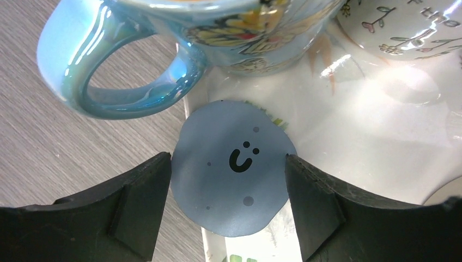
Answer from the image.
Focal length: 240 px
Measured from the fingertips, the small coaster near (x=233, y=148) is 0.5 inches away.
